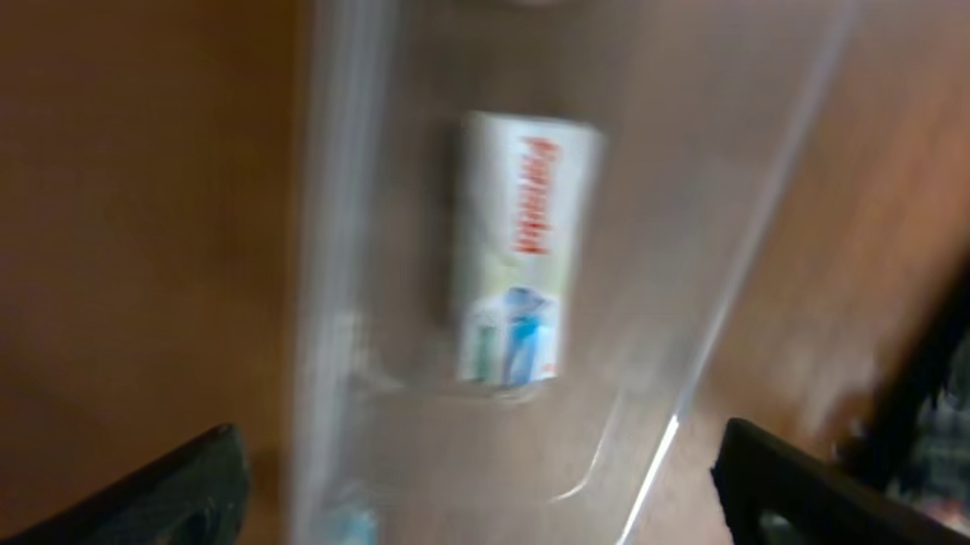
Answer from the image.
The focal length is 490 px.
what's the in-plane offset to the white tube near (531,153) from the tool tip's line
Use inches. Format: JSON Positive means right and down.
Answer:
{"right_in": 0.8, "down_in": -1.1}
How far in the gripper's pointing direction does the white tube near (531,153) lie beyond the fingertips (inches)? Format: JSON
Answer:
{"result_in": 5.4}
